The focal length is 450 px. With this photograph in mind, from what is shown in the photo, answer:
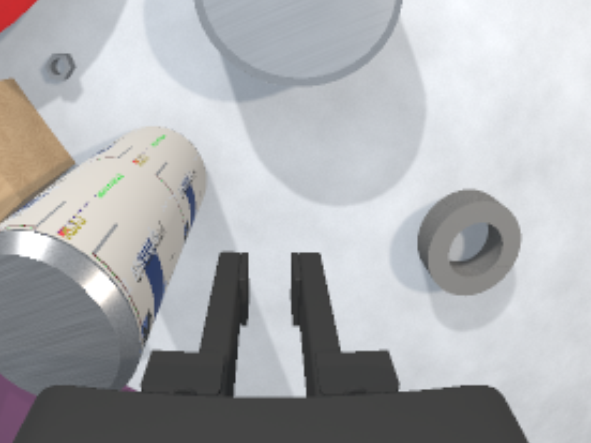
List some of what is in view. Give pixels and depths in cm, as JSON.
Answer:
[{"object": "nut", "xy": [67, 67], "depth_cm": 18.6}, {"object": "can", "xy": [84, 266], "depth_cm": 9.0}]

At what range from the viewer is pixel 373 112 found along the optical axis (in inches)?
8.30

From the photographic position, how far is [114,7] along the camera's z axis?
0.184 metres

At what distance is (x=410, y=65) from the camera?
0.665 feet

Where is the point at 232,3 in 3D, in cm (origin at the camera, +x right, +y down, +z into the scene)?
(-2.4, -8.4, 15.6)

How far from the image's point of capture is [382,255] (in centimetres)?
24.1

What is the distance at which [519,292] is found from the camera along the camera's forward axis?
258mm

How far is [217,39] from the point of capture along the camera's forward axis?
0.163 meters

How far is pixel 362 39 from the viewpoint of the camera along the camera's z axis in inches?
6.48

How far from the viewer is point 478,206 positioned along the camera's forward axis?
0.212 m

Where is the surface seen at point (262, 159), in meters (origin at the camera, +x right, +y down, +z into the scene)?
(-0.016, -0.030, 0.217)
